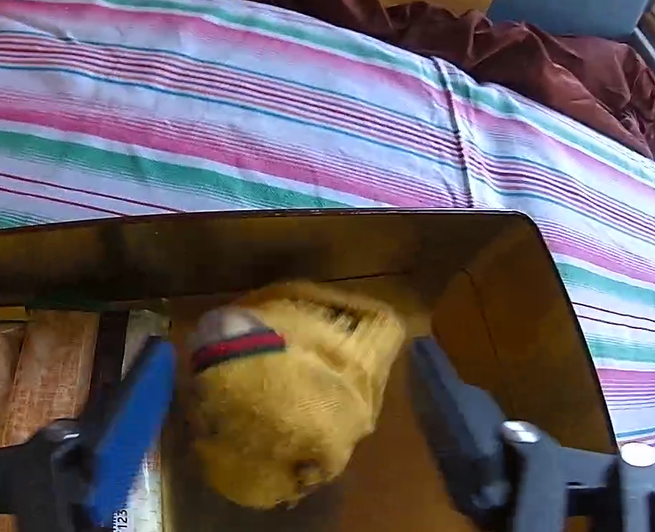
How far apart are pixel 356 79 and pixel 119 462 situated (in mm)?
240

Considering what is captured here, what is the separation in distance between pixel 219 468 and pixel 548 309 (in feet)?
0.420

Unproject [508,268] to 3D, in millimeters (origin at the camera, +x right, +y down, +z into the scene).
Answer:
(75, 2, 171)

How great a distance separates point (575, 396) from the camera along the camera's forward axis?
0.467 feet

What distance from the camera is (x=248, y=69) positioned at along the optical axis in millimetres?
226

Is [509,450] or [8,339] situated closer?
[509,450]

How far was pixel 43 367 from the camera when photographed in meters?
0.114

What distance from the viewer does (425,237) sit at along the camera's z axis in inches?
6.25

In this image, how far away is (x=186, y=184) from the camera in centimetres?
18.4

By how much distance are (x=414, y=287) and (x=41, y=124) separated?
0.635ft

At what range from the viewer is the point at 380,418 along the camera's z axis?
16.5 cm

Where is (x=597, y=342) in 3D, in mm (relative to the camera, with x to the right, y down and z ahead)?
(157, 48, 219)

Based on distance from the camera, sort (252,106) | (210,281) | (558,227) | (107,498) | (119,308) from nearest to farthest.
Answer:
(107,498) < (119,308) < (210,281) < (252,106) < (558,227)

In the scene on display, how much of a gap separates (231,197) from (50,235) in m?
0.091

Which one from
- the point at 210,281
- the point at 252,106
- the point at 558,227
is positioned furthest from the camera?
the point at 558,227

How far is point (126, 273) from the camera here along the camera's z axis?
0.445ft

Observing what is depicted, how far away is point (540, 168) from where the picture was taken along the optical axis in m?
0.270

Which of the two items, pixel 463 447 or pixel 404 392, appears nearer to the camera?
pixel 463 447

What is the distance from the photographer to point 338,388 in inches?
4.56

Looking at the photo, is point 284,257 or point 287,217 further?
point 284,257

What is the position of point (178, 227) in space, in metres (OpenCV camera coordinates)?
(-0.043, -0.011, 0.123)

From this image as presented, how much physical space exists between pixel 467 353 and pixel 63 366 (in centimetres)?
16.0

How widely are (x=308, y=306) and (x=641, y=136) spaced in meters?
0.468
